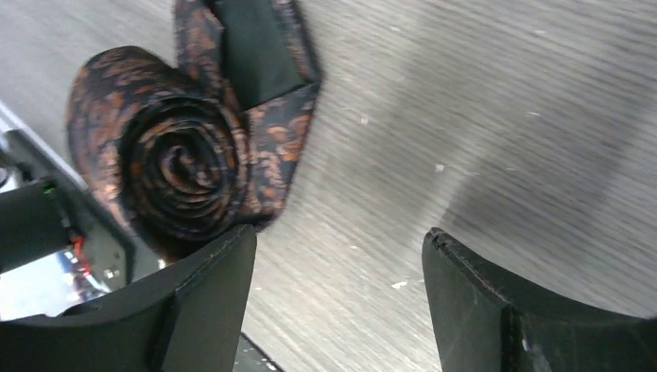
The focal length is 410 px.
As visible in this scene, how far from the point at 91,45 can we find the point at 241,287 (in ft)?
0.727

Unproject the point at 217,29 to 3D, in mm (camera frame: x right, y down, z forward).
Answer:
(-49, -69, 181)

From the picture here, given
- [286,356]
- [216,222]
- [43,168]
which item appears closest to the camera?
[216,222]

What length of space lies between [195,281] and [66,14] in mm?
267

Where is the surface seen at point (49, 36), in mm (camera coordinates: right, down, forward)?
(-200, -108, 299)

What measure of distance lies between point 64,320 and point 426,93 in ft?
0.391

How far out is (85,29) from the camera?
0.872ft

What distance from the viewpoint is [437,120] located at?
0.141 m

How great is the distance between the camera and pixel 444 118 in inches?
5.47

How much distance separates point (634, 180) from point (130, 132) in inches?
6.49

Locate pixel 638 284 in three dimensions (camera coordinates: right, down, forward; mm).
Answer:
(93, 30, 118)

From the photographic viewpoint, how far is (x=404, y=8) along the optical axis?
13.5 centimetres

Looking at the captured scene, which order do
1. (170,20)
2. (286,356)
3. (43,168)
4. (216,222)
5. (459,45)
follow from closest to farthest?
(459,45), (216,222), (170,20), (286,356), (43,168)

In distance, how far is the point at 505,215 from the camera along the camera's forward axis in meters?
0.137

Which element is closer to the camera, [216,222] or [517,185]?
[517,185]

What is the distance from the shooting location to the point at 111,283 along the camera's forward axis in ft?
1.175

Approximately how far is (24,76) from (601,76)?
1.366ft

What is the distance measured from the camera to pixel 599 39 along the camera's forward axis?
10.6 cm

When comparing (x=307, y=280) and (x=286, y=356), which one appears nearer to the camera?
(x=307, y=280)

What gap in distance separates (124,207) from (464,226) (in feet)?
0.421

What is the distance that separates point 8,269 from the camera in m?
0.332

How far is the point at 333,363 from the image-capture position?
22.1cm

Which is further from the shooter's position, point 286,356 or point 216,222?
point 286,356
